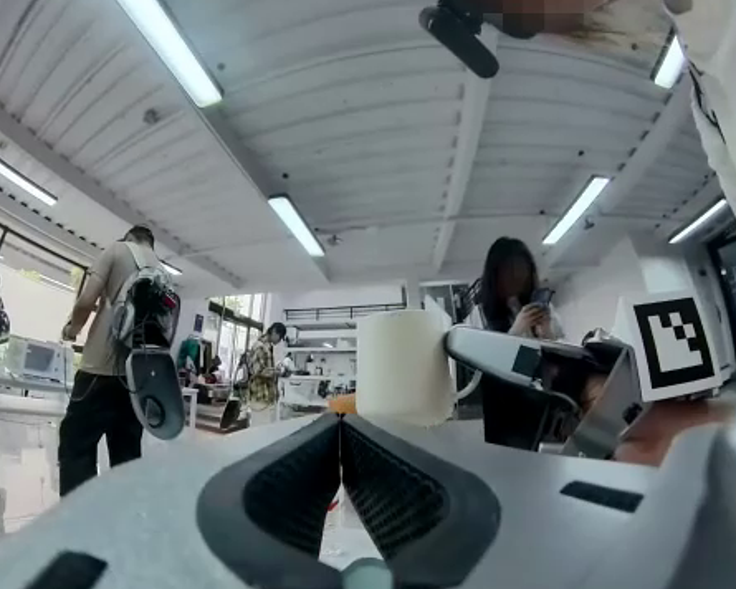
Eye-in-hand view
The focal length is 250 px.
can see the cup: Yep
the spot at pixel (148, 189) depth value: 211 cm
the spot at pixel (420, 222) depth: 300 cm
